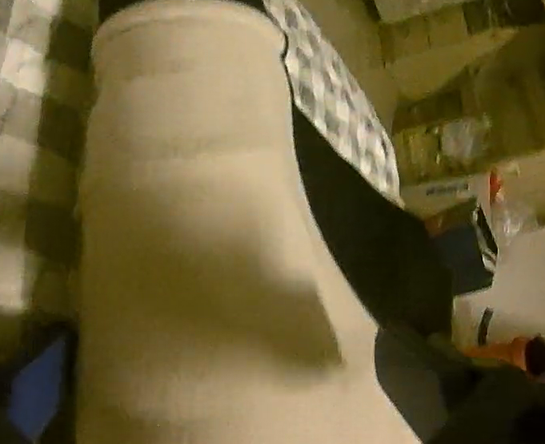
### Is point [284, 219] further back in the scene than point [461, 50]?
No

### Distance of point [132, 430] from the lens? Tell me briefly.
The camera is separated from point [132, 430] by 119 millimetres.

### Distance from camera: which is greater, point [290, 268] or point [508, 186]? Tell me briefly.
Given point [290, 268] and point [508, 186], the farther one from the lens is point [508, 186].

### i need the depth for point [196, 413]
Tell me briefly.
Looking through the camera, point [196, 413] is about 121 millimetres away.

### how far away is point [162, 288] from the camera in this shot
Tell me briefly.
In camera coordinates, point [162, 288] has a depth of 131 millimetres.

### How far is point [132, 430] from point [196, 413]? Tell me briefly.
A straight line from point [132, 430] to point [196, 413] would be 14 millimetres long.

